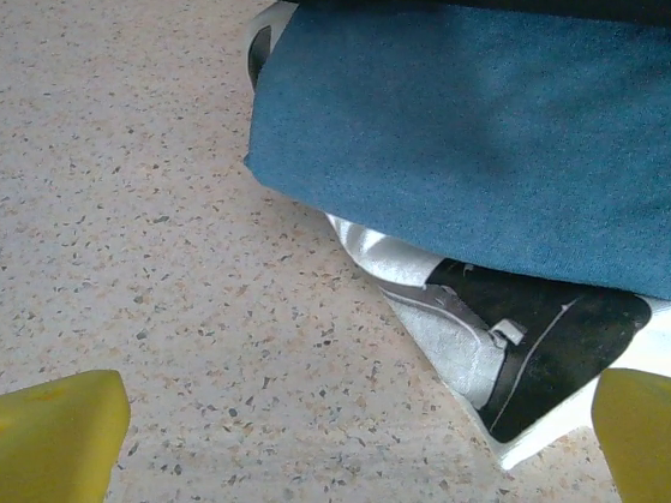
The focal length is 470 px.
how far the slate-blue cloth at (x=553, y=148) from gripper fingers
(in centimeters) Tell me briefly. Approximately 9.7 centimetres.
